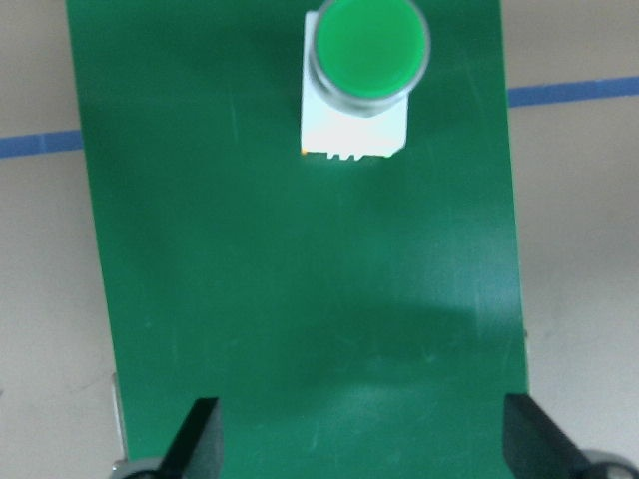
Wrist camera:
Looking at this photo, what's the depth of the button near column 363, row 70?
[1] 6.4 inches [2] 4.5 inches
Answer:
2
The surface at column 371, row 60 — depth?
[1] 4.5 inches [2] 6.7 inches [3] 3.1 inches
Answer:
1
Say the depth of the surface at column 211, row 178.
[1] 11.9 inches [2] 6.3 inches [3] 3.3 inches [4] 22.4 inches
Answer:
2
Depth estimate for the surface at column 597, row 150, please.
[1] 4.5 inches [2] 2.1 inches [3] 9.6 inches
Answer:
3
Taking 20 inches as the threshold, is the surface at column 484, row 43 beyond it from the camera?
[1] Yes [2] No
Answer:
2
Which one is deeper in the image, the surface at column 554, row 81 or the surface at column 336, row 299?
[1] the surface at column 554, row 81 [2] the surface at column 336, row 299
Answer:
1
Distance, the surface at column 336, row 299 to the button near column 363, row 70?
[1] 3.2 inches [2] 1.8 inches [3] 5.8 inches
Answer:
1
